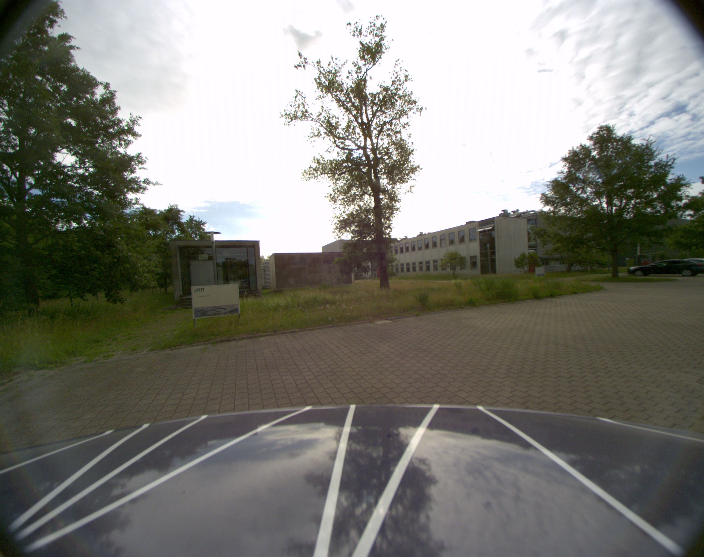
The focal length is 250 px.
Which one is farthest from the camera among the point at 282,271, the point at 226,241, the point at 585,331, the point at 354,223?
the point at 282,271

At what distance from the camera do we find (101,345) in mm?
6618

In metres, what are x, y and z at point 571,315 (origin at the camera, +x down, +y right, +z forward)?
(1.08, 6.98, 7.92)

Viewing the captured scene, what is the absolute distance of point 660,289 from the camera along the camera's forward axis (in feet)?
44.2

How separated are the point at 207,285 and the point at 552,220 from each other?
29.8 meters

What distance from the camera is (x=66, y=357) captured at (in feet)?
17.6

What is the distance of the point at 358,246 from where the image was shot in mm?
17542

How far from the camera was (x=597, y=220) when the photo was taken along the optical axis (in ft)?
64.9

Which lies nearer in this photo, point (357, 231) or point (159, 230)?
point (159, 230)

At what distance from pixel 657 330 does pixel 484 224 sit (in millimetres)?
30774

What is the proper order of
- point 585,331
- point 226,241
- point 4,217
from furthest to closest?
point 226,241 → point 4,217 → point 585,331

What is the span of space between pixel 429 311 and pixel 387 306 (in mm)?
1479

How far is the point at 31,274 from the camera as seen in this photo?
8.03 metres

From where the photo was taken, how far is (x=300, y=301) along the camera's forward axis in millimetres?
12137

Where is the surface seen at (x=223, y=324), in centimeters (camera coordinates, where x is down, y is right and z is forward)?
(141, -424, 808)

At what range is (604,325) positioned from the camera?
6.64 m

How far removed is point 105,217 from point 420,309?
45.0ft

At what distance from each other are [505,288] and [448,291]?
3156 millimetres

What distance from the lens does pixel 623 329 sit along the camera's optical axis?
20.1ft

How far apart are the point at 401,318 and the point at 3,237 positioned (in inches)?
592

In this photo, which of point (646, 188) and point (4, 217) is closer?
point (4, 217)

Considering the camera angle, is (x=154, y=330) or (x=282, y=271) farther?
(x=282, y=271)

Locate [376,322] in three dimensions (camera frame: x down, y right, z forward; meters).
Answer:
(1.29, 0.72, 7.80)
